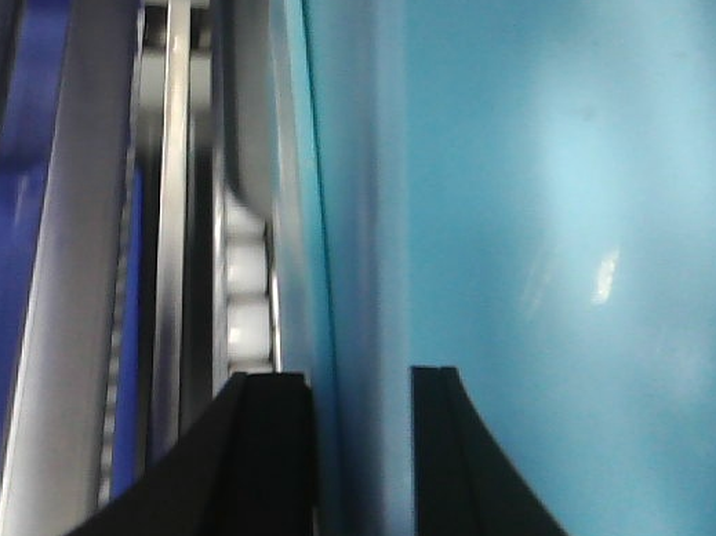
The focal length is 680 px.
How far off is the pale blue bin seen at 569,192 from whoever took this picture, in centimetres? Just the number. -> 21.5
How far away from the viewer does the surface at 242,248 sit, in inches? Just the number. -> 13.9
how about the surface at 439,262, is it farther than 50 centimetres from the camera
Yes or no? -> no
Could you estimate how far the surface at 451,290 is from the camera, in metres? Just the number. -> 0.216
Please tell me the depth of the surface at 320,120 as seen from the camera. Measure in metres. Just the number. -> 0.126
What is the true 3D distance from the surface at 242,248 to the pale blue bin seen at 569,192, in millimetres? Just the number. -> 188
